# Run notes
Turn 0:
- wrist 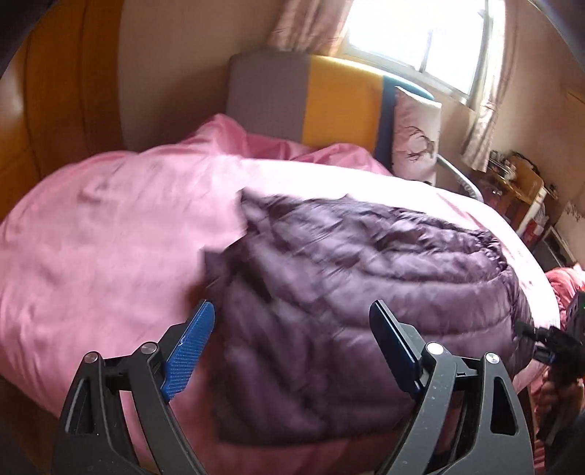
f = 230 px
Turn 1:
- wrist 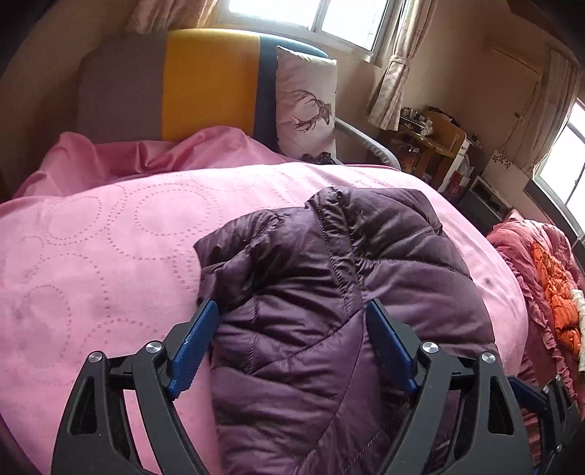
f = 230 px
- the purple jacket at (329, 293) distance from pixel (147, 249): 17 cm
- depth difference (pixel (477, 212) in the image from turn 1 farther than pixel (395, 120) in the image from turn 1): 54 cm
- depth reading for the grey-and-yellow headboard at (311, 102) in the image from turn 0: 91 cm
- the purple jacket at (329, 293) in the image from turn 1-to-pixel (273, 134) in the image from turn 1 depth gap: 76 cm
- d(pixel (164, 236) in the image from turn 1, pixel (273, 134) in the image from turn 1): 83 cm
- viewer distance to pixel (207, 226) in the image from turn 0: 31 cm
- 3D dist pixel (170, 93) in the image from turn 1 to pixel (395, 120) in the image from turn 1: 141 cm
